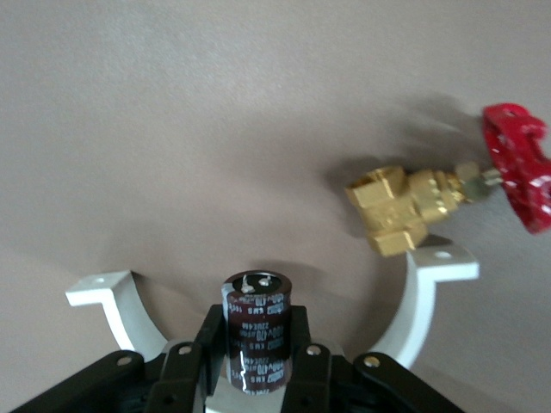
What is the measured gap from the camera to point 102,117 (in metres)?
0.168

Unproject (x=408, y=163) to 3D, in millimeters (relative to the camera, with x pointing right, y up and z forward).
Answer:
(61, 22, 157)

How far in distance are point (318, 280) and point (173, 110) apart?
114 mm

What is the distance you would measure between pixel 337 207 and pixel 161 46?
114mm

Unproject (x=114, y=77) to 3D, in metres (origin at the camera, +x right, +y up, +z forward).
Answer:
(-0.080, 0.065, 0.162)

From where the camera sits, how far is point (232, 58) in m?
0.154

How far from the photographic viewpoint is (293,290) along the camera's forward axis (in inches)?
7.12

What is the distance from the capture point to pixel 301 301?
0.182 meters

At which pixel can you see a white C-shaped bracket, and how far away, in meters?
[103, 292], 0.167 meters

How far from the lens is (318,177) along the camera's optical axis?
6.45 inches

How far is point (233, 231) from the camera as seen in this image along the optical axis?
0.176m

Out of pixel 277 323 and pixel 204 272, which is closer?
pixel 277 323

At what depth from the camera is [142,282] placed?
19.0cm

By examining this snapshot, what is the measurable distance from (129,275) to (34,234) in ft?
0.201

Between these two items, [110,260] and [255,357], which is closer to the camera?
[255,357]

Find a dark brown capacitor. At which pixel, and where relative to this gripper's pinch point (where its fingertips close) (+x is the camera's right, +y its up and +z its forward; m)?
[257,318], offset (0.002, 0.018, -0.029)

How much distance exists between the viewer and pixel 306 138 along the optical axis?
0.524 feet

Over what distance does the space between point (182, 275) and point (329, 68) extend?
0.132 meters

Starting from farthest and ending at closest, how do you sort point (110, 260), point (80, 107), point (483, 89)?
point (110, 260) > point (80, 107) > point (483, 89)
